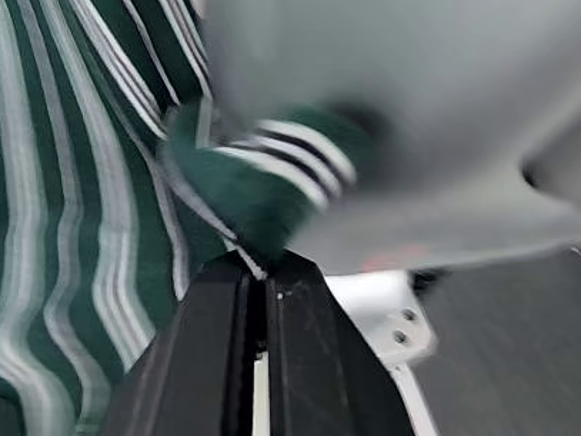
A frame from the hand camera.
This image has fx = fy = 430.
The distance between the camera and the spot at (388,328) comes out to 11 in.
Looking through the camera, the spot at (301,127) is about 3 in away.
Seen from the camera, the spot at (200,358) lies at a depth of 2 in.
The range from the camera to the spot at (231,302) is 3 in.
